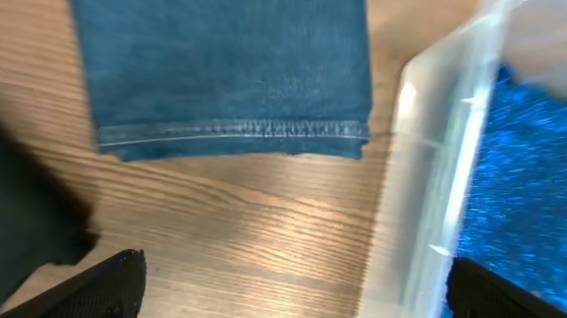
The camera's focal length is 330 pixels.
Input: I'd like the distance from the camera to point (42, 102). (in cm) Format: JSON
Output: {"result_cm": 27.7}
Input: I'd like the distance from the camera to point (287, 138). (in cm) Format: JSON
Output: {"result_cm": 23.9}
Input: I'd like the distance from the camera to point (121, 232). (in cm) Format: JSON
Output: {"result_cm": 29.2}
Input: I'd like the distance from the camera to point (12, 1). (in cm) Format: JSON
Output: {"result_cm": 26.7}
